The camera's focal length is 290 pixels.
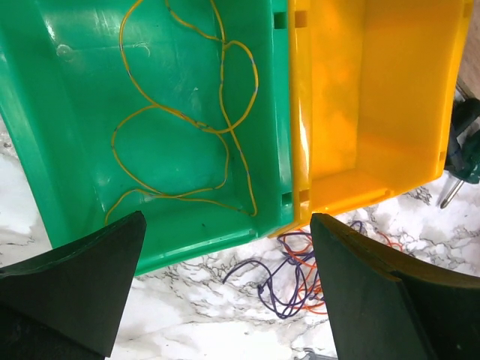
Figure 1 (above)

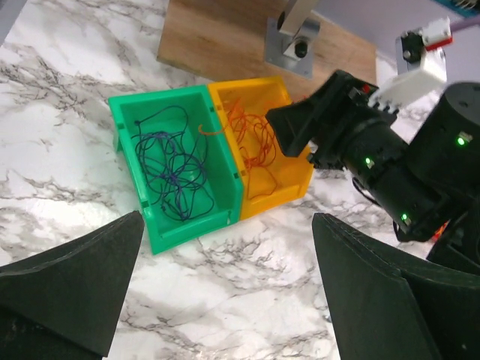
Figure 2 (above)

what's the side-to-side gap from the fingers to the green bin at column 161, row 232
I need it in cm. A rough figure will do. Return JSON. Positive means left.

{"left_cm": 9}

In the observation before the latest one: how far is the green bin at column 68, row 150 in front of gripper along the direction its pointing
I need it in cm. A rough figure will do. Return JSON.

{"answer_cm": 3}

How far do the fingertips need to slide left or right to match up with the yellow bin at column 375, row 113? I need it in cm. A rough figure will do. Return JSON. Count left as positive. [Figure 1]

{"left_cm": -12}

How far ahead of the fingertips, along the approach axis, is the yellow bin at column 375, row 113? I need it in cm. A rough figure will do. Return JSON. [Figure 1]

{"answer_cm": 12}

